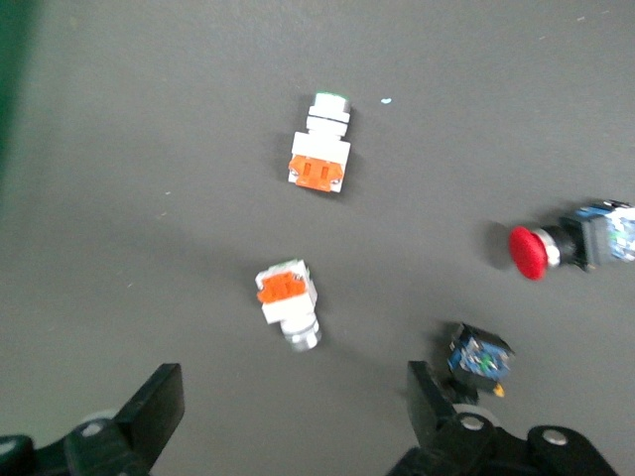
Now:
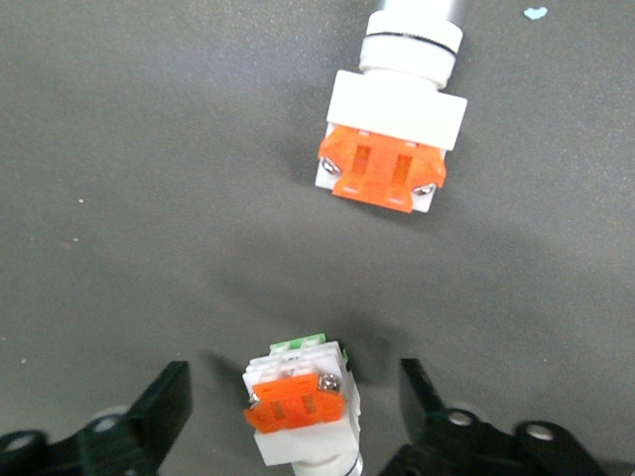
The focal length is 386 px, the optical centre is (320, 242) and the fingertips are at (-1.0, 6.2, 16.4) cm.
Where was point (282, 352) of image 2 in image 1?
[275, 267]
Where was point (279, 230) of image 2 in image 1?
[272, 204]
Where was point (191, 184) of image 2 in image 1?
[227, 183]
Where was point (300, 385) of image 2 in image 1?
[283, 278]
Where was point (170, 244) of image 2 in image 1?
[216, 214]
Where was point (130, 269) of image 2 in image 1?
[194, 228]
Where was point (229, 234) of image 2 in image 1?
[247, 208]
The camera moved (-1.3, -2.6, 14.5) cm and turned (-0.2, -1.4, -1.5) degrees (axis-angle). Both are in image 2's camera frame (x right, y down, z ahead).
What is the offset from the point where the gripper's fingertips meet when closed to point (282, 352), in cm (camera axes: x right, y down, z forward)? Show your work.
Match in image 1: (275, 267)
Lens distortion: small
Corrected for the turn = (275, 267) rotated by (0.2, 1.4, 1.5) degrees = (284, 265)
Parallax in y = 265 - 352 = -87 px
Pixels from centre = 265 - 242 = 23 px
Depth = (focal length · move down - pixels from centre · move ahead) / parallax = (386 · (-2.6) - 23 · 14.5) / (-87) = (-1003.6 - 333.5) / (-87) = -1337.1 / (-87) = 15.4 cm
Right of the camera = (x - centre x) · depth / focal length = (282 - 320) · 15.4 / 386 = -1.5 cm
Down from the camera = (y - centre y) · depth / focal length = (352 - 242) · 15.4 / 386 = 4.4 cm
From the fingertips = (right, down, depth) - fingertips = (-1.5, 4.4, 15.4) - (-1.0, 6.2, 16.4) = (-0.5, -1.8, -1.0) cm
Between the fingers? no
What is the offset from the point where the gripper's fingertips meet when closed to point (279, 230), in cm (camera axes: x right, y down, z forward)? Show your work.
Match in image 1: (272, 204)
Lens distortion: small, but the parallax is too slight for a reliable depth
Depth by eye ≈ 14.8 cm
Right of the camera = (x - centre x) · depth / focal length = (279 - 320) · 14.8 / 386 = -1.6 cm
Down from the camera = (y - centre y) · depth / focal length = (230 - 242) · 14.8 / 386 = -0.5 cm
From the fingertips = (right, down, depth) - fingertips = (-1.6, -0.5, 14.8) - (-1.0, 6.2, 16.4) = (-0.6, -6.7, -1.6) cm
Between the fingers? no
